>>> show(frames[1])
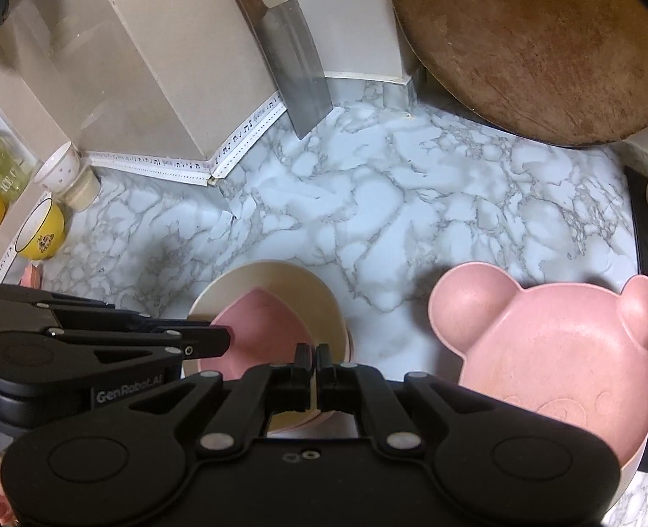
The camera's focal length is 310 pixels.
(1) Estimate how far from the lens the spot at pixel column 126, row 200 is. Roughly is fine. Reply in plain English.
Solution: That's 48 centimeters.
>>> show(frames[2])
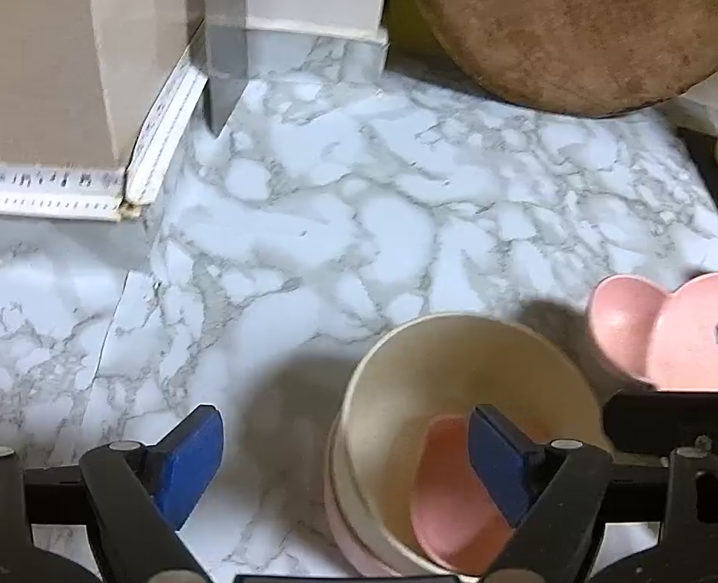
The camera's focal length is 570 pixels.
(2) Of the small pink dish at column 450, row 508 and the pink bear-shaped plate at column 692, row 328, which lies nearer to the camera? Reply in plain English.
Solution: It looks like the small pink dish is nearer.
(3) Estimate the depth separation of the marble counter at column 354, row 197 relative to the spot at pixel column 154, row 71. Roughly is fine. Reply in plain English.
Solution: Depth difference is 9 centimeters.
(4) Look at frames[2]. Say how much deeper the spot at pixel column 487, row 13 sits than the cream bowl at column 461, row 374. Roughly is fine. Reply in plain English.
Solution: by 20 centimeters
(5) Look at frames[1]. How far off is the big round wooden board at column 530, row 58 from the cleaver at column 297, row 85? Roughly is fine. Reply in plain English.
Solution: It's about 31 centimeters.
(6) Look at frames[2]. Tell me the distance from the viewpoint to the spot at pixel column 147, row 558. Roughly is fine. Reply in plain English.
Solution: That's 6 centimeters.
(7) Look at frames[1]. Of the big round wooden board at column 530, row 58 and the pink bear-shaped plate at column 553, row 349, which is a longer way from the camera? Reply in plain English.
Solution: The more distant is the big round wooden board.
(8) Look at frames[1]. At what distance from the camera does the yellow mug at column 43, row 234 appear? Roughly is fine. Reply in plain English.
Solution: It's 41 centimeters away.
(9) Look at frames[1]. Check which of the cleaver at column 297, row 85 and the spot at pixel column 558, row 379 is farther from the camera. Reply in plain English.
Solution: Looks like the cleaver at column 297, row 85.
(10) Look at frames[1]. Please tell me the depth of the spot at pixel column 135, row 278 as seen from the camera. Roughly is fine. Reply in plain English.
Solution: It's 37 centimeters away.
